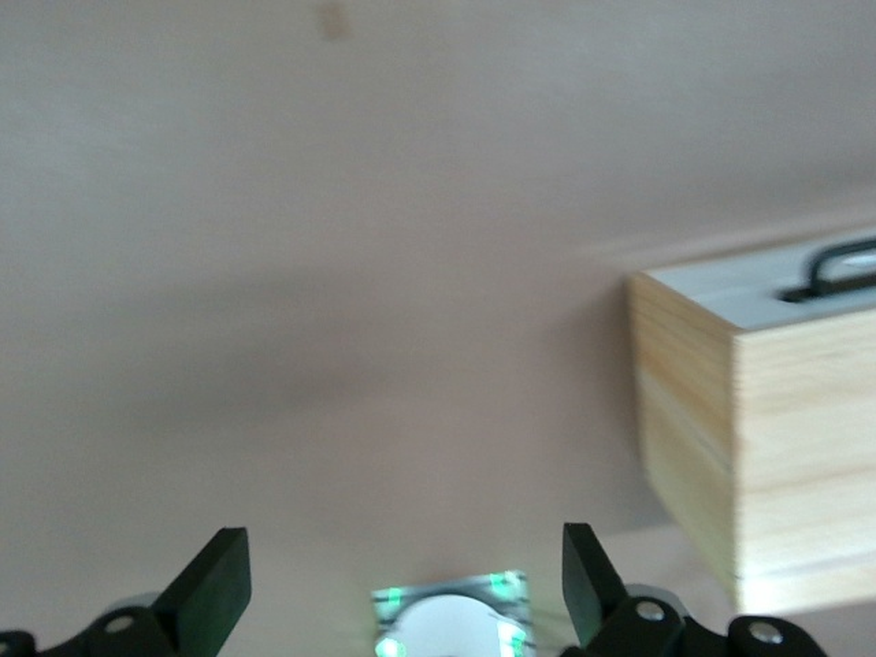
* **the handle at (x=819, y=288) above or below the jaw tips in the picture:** above
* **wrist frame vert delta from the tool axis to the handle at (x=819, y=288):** 7.6 centimeters up
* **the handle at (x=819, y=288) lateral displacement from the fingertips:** 28.8 centimeters to the right
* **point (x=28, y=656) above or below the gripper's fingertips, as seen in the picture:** below
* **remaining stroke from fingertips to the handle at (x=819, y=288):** 23.1 centimeters
